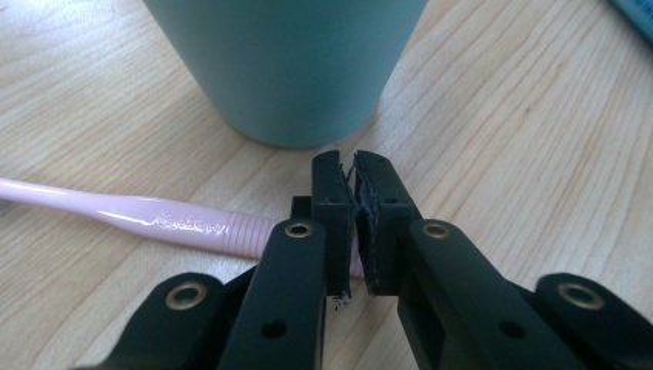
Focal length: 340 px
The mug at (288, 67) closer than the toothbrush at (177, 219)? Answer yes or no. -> yes
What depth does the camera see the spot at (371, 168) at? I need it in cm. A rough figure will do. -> 9 cm
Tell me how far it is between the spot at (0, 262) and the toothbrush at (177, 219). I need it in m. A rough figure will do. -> 0.06 m
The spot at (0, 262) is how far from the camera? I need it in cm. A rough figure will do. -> 10 cm
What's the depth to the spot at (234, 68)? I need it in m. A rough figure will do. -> 0.08 m
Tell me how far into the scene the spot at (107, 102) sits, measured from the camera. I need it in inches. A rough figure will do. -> 5 in
